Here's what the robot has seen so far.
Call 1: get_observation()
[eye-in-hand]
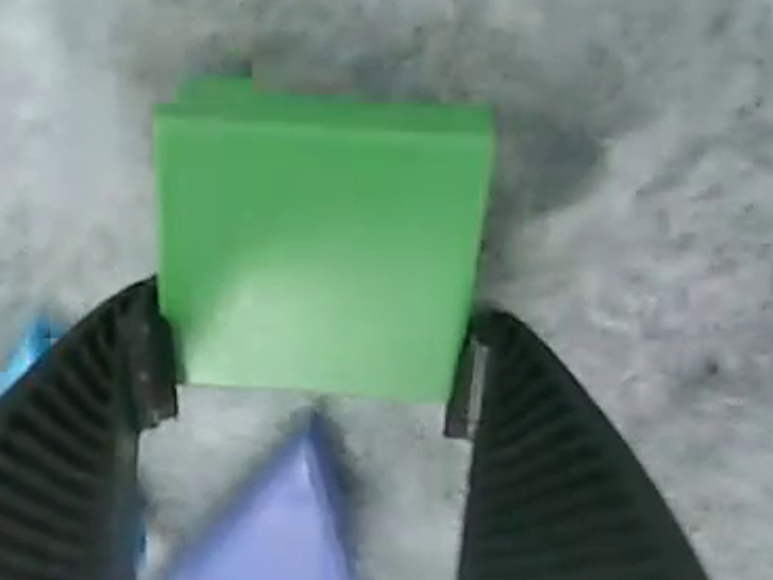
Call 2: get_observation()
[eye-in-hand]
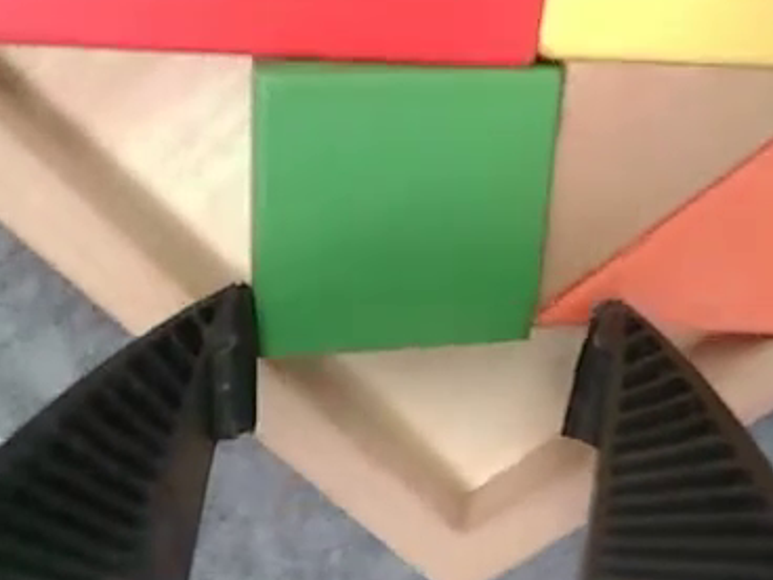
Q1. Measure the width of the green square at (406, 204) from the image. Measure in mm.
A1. 37

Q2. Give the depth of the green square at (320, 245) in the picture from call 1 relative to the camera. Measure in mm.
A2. 110

